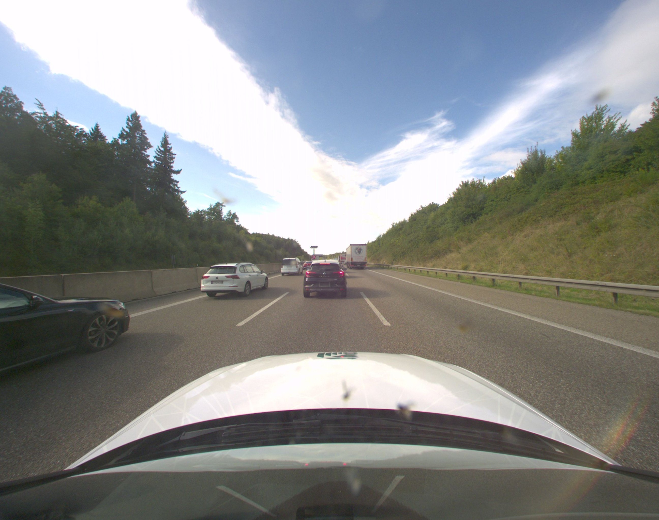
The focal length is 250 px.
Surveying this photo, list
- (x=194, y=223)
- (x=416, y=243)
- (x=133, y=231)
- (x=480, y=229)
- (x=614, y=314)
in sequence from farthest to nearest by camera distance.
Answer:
(x=194, y=223) → (x=416, y=243) → (x=133, y=231) → (x=480, y=229) → (x=614, y=314)

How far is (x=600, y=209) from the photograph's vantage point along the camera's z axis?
1737 centimetres

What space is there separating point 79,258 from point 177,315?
102 feet

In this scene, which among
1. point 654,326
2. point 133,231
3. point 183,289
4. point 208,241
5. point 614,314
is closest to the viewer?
point 654,326

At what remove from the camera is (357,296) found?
33.4 feet

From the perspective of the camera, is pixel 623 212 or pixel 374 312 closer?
pixel 374 312

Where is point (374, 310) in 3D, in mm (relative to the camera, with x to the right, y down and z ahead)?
(1220, 1538, 7446)

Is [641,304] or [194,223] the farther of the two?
[194,223]

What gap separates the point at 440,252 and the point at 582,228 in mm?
15603

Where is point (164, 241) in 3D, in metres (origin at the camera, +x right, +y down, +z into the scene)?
(-29.32, -2.97, 42.71)

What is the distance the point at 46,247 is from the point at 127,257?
28.1 ft

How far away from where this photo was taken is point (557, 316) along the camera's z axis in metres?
6.30

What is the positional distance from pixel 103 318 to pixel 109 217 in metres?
44.9

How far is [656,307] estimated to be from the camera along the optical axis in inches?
315

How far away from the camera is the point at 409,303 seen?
8.48 metres

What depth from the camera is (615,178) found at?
803 inches

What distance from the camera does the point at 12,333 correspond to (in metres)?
3.12

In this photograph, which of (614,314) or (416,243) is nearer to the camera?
(614,314)

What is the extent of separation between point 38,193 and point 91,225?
19.9 feet

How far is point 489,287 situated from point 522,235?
41.9ft

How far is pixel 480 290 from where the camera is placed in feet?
38.5

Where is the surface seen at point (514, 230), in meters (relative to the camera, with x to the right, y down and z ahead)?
(17.15, -2.66, 23.45)

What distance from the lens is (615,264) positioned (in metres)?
11.4
